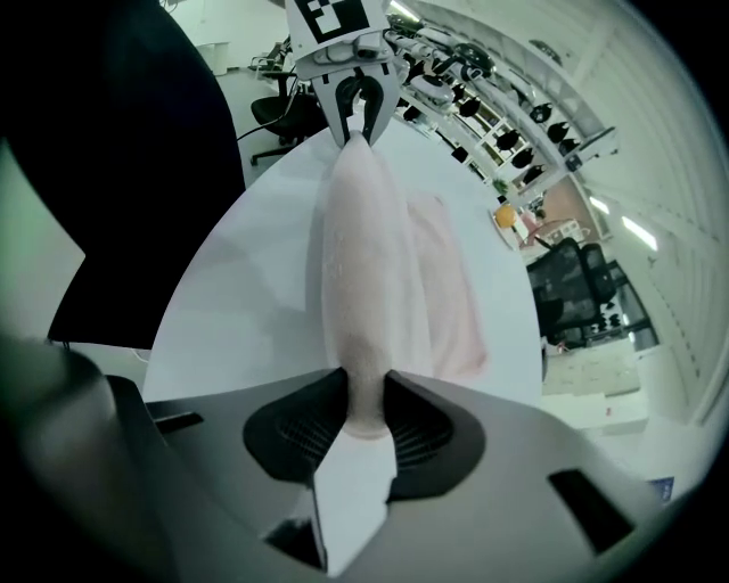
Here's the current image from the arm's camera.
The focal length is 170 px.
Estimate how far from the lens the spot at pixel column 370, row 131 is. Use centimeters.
Looks like 16.9 cm.

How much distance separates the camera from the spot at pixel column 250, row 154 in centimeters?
The spot at pixel column 250, row 154 sits about 101.6 cm away.

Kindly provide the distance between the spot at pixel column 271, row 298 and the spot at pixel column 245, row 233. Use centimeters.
Straight line: 7.0 cm.

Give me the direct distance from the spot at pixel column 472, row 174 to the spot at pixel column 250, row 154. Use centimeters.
Somewhere around 156.5 cm.

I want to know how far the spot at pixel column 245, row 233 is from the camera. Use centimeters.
The depth is 13.9 cm.

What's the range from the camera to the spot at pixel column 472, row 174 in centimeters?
It's roughly 54.1 cm from the lens.

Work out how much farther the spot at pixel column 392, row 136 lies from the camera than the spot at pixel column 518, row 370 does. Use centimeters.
The gap is 11.9 cm.

